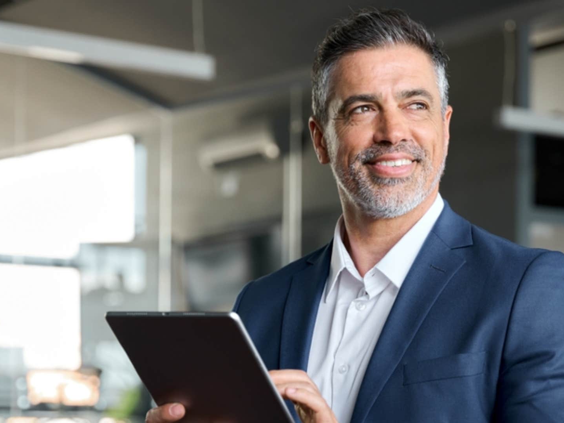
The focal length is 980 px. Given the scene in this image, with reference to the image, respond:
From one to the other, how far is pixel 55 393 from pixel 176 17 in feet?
9.17

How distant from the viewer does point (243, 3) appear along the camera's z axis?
671 centimetres

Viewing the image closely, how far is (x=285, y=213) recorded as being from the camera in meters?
8.12

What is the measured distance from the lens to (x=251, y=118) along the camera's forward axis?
811 cm

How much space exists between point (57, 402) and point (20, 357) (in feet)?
1.40

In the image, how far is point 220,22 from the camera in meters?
7.00

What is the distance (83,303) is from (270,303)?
213 inches

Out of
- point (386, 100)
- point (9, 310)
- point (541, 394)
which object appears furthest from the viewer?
point (9, 310)

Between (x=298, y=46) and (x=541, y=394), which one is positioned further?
(x=298, y=46)

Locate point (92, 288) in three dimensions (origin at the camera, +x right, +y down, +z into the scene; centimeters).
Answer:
(-139, 56, 719)

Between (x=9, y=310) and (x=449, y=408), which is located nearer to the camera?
(x=449, y=408)

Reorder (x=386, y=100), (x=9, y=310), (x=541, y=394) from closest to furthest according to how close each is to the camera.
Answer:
(x=541, y=394), (x=386, y=100), (x=9, y=310)

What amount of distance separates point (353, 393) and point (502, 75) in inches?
217

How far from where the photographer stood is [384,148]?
5.56ft

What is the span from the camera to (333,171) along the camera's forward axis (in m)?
1.84

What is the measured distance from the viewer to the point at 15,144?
273 inches

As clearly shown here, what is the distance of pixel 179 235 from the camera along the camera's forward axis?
7859mm

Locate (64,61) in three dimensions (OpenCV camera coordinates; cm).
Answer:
(-161, -111, 728)

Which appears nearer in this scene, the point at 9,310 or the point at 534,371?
the point at 534,371

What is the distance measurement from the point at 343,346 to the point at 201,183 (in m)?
6.34

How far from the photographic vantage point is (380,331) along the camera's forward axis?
1672 millimetres

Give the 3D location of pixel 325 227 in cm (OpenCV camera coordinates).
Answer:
(35, 13, 780)

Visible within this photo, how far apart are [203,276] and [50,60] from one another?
2.05 metres
